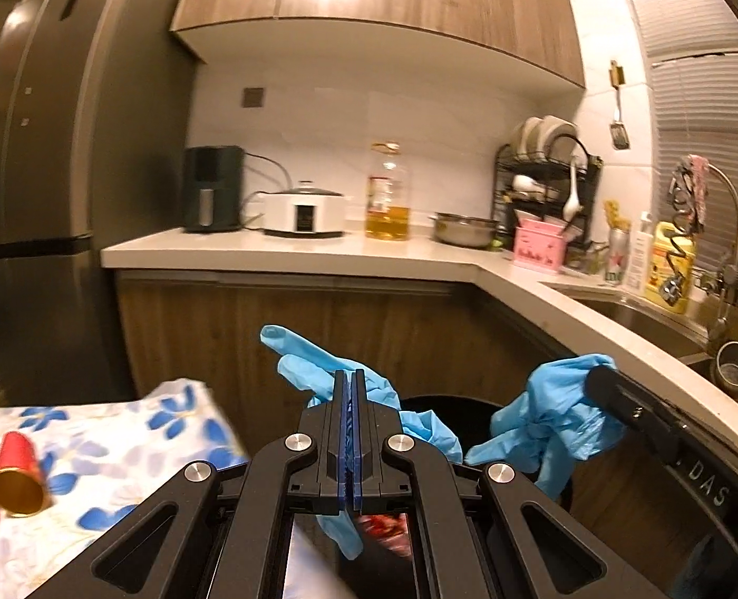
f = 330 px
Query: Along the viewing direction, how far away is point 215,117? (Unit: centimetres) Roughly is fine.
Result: Around 104 centimetres
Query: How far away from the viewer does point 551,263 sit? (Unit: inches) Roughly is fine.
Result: Around 30 inches
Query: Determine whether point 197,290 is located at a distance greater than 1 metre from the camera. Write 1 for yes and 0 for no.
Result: 0
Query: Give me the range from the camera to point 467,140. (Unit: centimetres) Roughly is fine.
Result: Around 121 centimetres
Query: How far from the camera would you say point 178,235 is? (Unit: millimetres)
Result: Around 868 millimetres
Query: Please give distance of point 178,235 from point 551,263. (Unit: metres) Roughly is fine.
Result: Around 1.10 metres
